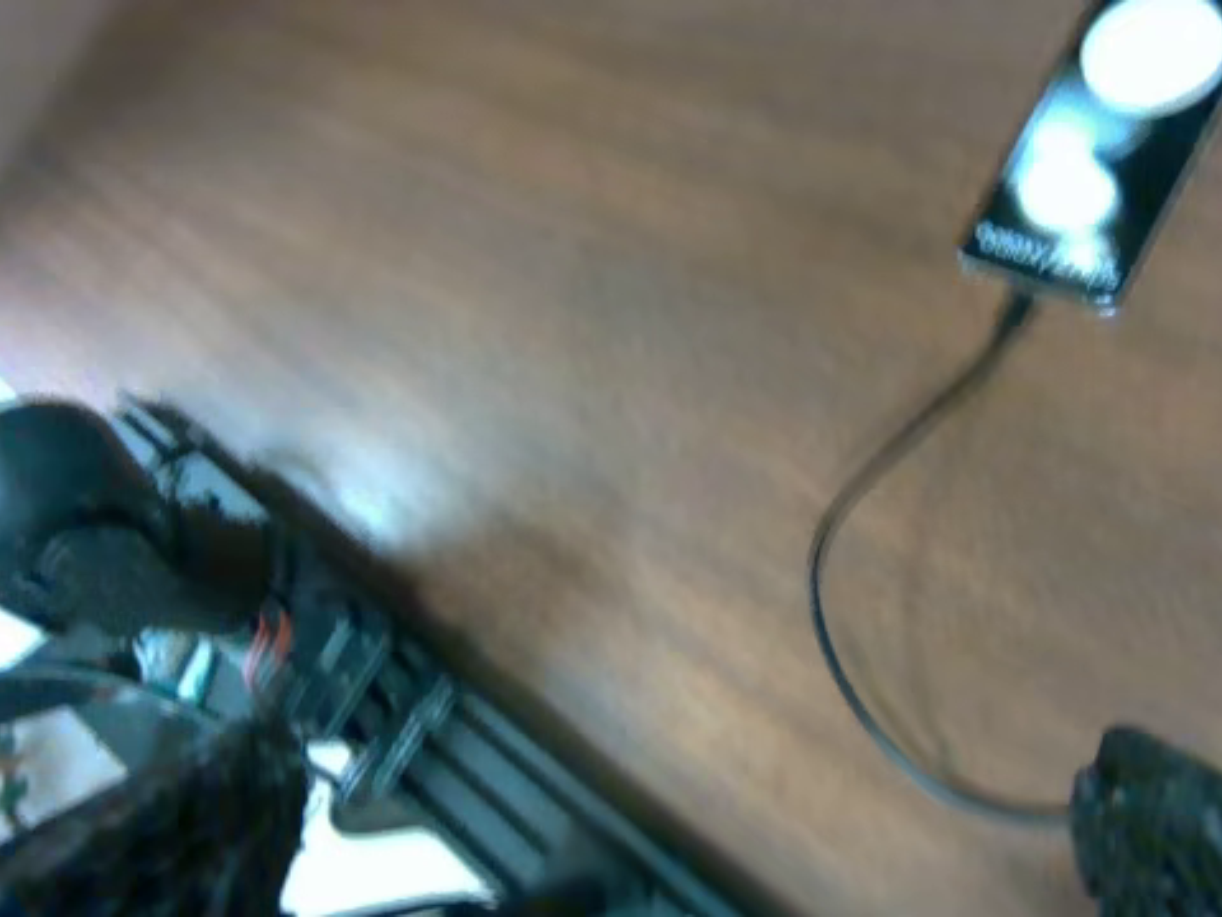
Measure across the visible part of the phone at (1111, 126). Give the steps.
True span ≈ 7.0 cm
Opposite edges: (1045, 91), (1186, 167)
Apparent span = √((1186 − 1045)² + (167 − 91)²) = 160 px
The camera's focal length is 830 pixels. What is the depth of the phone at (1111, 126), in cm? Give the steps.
Depth = focal length × true span / apparent span = 830 × 7.0 / 160 = 36.3 cm
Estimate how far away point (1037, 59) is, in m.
0.383
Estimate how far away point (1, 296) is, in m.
0.665
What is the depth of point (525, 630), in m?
0.395
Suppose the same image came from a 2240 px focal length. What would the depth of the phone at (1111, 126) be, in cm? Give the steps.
Depth = focal length × true span / apparent span = 2240 × 7.0 / 160 = 98.0 cm
